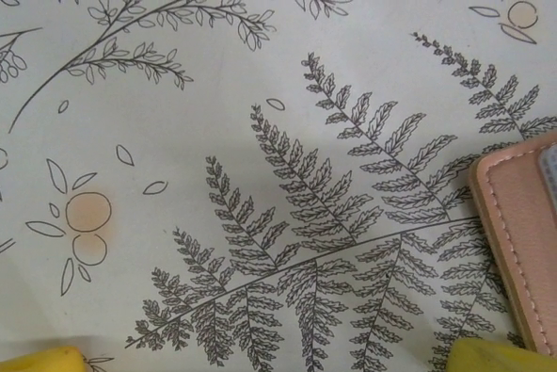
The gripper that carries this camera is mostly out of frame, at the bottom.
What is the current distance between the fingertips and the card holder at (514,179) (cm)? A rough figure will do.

Roughly 8 cm

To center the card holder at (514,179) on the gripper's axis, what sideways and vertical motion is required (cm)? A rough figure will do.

6 cm right, 4 cm up

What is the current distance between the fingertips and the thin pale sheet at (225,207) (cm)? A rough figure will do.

Roughly 4 cm

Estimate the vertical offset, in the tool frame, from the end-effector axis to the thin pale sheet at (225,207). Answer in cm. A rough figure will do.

3 cm up

